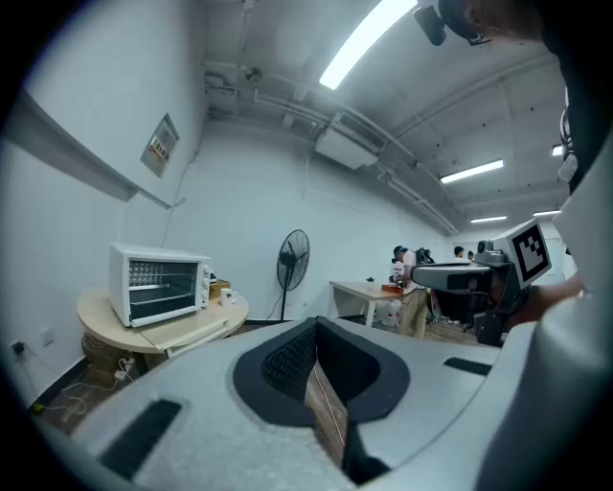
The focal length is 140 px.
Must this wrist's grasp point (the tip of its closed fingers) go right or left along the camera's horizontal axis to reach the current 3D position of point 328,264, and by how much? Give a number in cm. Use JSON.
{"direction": "right", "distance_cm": 27.4}

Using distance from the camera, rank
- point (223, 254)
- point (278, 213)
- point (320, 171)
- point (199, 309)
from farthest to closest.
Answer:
point (320, 171) > point (278, 213) > point (223, 254) > point (199, 309)

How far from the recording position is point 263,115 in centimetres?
192.0

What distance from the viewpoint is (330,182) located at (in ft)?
8.128

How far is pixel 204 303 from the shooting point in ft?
2.027

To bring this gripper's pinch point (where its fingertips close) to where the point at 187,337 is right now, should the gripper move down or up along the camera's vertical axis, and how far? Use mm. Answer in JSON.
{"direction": "down", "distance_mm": 236}

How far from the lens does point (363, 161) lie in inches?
88.69

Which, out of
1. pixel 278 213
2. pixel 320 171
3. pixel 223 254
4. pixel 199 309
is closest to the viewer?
pixel 199 309

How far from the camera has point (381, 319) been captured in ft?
8.317

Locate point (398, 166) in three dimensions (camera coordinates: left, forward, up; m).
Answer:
(-1.891, 2.632, 1.711)

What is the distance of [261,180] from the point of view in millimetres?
2013

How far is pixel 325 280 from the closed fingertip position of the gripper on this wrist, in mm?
2354

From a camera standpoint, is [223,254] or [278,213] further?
[278,213]

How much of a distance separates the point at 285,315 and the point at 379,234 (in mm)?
2424

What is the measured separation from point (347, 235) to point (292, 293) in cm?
138.8

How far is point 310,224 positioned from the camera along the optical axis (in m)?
2.311

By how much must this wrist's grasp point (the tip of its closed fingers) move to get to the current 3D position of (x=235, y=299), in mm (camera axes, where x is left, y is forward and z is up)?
(478, 695, -282)

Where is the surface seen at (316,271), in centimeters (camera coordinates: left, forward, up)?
(-8.5, 233.3, -43.1)

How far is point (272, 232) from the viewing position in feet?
6.803

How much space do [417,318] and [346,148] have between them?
8.928ft

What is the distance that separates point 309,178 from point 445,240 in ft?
19.630

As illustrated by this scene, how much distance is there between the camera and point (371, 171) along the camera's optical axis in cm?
289.0

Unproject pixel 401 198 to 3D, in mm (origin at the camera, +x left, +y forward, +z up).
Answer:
(-2355, 3331, 1237)

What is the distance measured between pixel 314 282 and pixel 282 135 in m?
2.560

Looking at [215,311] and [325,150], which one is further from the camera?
[325,150]

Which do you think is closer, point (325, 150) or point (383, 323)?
point (325, 150)

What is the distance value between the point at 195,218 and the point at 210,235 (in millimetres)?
316
